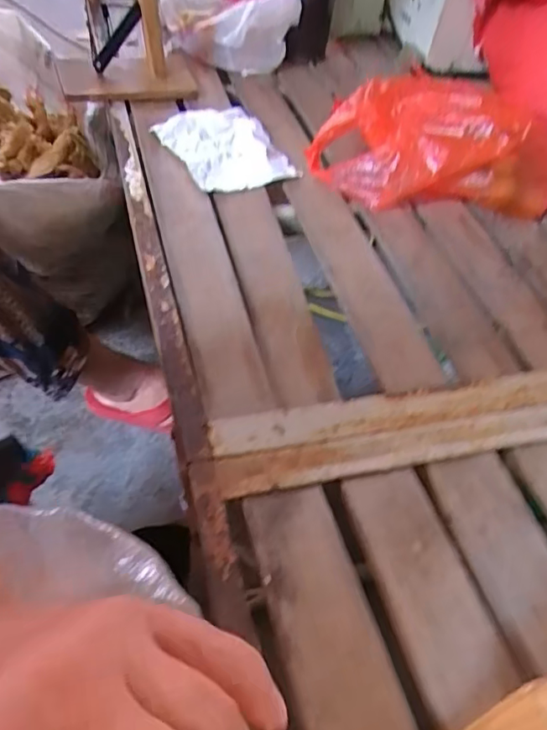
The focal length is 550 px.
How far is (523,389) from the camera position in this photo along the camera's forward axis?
482 millimetres

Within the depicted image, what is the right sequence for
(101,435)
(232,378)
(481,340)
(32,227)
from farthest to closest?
(101,435) > (32,227) > (481,340) > (232,378)

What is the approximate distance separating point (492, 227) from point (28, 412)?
2.232 feet

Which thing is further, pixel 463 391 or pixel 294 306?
pixel 294 306

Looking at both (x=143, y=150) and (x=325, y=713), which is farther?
(x=143, y=150)

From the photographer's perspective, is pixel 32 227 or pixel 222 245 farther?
pixel 32 227

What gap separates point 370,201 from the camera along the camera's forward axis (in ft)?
2.06

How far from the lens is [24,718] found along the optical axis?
129mm

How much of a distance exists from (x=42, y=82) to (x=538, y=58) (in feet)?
2.23

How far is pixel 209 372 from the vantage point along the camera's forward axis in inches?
17.71

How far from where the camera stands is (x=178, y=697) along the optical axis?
146 mm

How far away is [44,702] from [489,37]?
0.97 metres

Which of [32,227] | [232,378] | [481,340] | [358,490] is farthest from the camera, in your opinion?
[32,227]

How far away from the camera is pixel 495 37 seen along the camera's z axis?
81.0cm

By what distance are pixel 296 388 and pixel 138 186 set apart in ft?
0.98

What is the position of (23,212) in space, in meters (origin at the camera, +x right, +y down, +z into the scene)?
(-0.305, -0.185, 0.664)

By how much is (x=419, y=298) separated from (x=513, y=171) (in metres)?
0.20

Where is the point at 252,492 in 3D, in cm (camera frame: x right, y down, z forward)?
(-1.5, 9.0, 38.3)

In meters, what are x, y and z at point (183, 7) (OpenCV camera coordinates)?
(-0.127, -0.498, 0.781)

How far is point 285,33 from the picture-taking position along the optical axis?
0.82 metres

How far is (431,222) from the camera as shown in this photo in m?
0.63

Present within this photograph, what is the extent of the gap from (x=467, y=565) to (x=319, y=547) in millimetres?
100

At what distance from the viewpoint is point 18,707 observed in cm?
13.1
